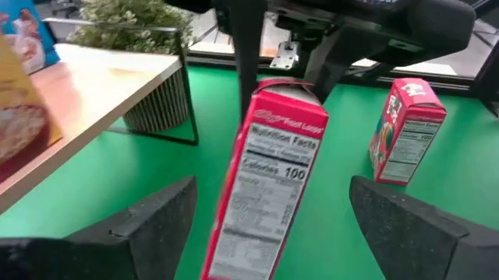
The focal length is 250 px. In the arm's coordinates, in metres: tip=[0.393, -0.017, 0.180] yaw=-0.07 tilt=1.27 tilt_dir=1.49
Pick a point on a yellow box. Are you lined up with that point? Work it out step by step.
Yellow box: pixel (19, 109)
Going straight down, the gripper lands at: (268, 247)
Error right in the image ≈ -0.159 m
Error up in the image ≈ 0.064 m
Image right, in the arm's axes = (cos(yaw), sin(yaw)) = (cos(-0.07), sin(-0.07)) = (0.998, -0.070)
Image up, in the arm's axes = (-sin(yaw), cos(yaw)) = (0.070, 0.998)
Move = error right * image right + error up * image up = -0.159 * (0.998, -0.070) + 0.064 * (0.070, 0.998) = (-0.154, 0.075) m
Goal = tip + move = (0.393, -0.017) + (-0.154, 0.075) = (0.239, 0.058) m
Distance to move = sqrt((-0.154)^2 + 0.075^2) = 0.171 m
Lined up (within 0.02 m)? 0.171 >= 0.02, so no
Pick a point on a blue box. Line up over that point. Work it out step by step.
Blue box: pixel (32, 35)
Going straight down, the gripper lands at: (268, 247)
Error right in the image ≈ -0.247 m
Error up in the image ≈ 0.208 m
Image right, in the arm's axes = (cos(yaw), sin(yaw)) = (cos(-0.07), sin(-0.07)) = (0.998, -0.070)
Image up, in the arm's axes = (-sin(yaw), cos(yaw)) = (0.070, 0.998)
Move = error right * image right + error up * image up = -0.247 * (0.998, -0.070) + 0.208 * (0.070, 0.998) = (-0.232, 0.225) m
Goal = tip + move = (0.393, -0.017) + (-0.232, 0.225) = (0.161, 0.208) m
Distance to move = sqrt((-0.232)^2 + 0.225^2) = 0.323 m
Already lined up (within 0.02 m)? 0.323 >= 0.02, so no
